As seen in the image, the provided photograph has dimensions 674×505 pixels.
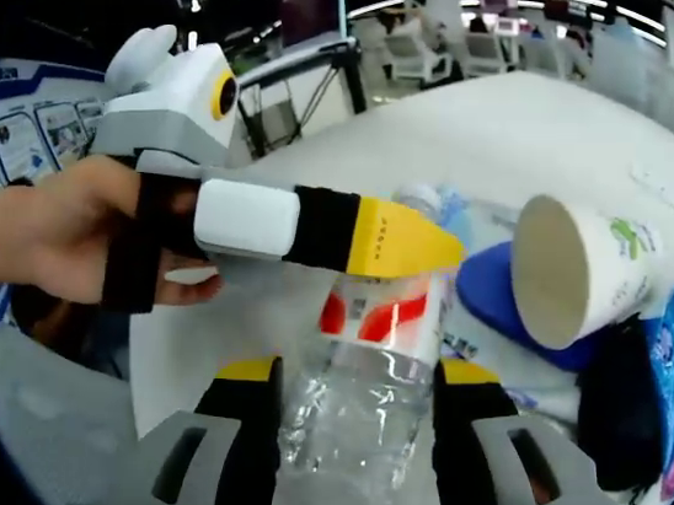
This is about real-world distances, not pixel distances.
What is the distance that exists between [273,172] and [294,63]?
0.186 metres

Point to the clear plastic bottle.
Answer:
(364, 399)

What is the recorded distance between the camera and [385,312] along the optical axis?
0.331 feet

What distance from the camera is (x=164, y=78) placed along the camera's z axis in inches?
3.25

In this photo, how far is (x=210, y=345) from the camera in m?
0.174

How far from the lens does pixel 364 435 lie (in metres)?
0.076

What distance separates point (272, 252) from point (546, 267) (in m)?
0.115

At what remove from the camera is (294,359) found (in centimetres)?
15.2

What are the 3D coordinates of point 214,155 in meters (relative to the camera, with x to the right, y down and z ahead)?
(-0.068, -0.053, 0.125)

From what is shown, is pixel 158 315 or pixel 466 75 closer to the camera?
pixel 158 315

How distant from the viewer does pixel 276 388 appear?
0.275ft

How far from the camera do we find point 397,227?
9.2 centimetres

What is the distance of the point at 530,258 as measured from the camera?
10.5cm

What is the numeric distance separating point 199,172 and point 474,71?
9.620 ft

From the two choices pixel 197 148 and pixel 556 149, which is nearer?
pixel 197 148

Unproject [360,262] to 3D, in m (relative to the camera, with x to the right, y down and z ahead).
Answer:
(0.008, 0.003, 0.091)

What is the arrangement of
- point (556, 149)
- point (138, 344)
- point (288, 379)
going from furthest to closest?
point (556, 149) > point (138, 344) > point (288, 379)

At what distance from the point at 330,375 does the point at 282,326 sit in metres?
0.086

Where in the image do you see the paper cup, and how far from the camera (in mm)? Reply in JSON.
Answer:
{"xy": [576, 268], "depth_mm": 69}
